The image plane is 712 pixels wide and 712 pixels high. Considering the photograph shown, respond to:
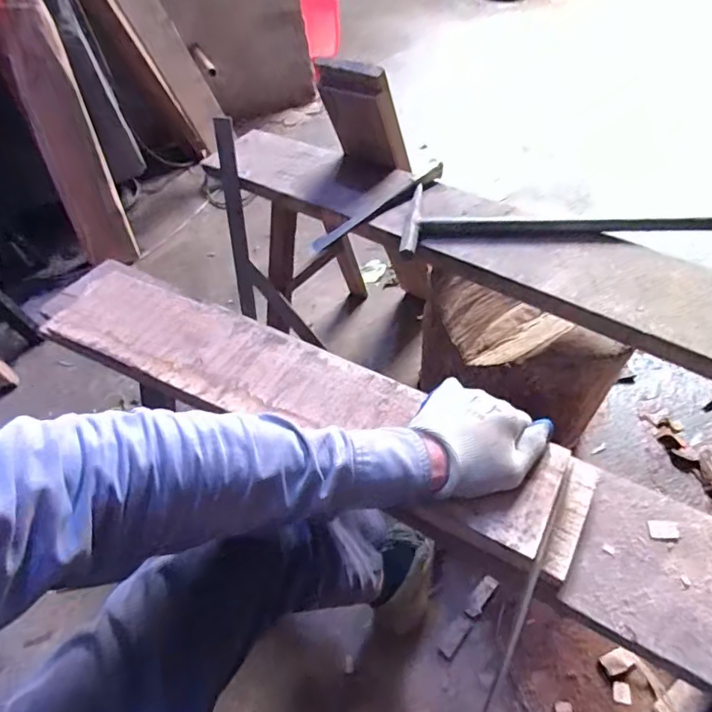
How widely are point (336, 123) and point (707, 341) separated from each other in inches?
24.69

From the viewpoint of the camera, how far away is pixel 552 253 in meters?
0.667

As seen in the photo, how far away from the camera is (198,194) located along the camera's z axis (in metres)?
1.703

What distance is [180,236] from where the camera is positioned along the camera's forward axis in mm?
1570

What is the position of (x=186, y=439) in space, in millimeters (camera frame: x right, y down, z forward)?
(-116, 57, 346)

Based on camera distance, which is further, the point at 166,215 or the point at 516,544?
the point at 166,215

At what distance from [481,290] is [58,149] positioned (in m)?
1.239

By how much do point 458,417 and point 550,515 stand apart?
0.363ft

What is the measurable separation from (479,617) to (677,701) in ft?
0.913

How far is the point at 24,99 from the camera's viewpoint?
1258 millimetres

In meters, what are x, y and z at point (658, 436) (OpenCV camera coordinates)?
(0.609, 0.162, 0.995)

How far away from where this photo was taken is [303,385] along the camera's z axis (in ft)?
1.754

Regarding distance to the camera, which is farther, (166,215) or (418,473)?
(166,215)

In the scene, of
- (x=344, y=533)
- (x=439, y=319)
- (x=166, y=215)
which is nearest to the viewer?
(x=344, y=533)

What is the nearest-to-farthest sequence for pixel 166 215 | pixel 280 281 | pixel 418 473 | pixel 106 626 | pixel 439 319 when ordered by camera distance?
1. pixel 418 473
2. pixel 106 626
3. pixel 439 319
4. pixel 280 281
5. pixel 166 215

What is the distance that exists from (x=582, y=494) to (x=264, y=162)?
83.3 centimetres

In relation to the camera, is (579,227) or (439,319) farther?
(439,319)

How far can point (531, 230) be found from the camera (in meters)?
0.687

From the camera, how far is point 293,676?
2.596 feet

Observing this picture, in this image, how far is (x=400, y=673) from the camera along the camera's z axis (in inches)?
31.06

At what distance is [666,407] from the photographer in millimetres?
1036

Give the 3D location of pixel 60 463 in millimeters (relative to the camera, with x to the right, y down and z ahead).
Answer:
(-174, 63, 298)

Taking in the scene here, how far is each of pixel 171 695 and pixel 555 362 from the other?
0.583m
